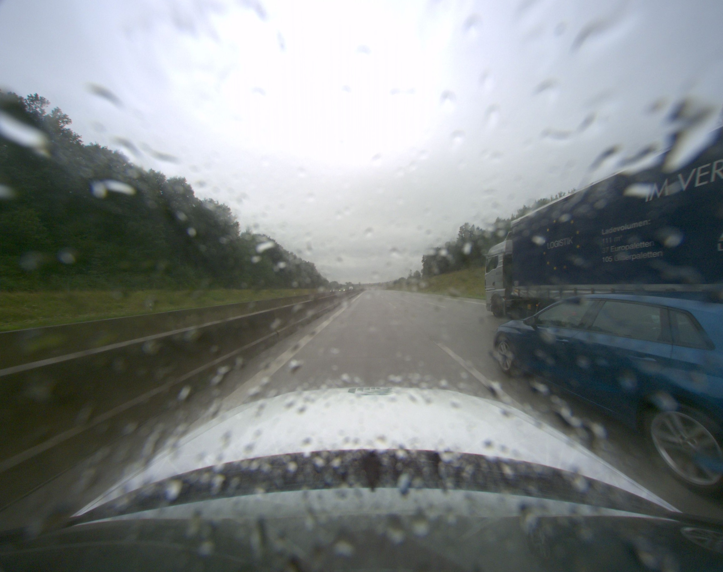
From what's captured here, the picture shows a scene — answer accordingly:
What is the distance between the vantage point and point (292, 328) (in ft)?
29.8

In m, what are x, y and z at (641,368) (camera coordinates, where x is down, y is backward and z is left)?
(0.70, -2.28, -2.32)

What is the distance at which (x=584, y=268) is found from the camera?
7206mm

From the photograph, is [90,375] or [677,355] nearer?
[677,355]

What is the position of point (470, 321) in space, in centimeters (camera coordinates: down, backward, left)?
(153, -1124, -430)

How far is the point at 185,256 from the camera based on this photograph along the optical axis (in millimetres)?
67061

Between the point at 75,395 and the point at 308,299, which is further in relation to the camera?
the point at 308,299

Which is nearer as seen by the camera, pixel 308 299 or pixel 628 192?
pixel 628 192

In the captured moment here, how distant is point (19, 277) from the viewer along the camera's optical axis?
29.7 m

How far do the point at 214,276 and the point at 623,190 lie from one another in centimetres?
8318

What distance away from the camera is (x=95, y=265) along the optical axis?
131ft

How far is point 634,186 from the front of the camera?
5914mm

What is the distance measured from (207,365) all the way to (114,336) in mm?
3242

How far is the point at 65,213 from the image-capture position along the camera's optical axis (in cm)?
4147

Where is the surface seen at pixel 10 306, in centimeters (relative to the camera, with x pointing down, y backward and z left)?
(168, -2065, 2717)

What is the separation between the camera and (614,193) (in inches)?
253

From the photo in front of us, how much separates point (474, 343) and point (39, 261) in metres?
50.0

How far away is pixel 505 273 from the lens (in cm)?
1184

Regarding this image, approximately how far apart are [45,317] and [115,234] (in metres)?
33.8

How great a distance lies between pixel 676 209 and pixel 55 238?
59790mm

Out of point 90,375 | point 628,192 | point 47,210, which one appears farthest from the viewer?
point 47,210

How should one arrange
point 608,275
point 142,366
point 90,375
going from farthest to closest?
point 608,275 > point 142,366 > point 90,375

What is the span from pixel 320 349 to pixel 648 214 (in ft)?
25.3
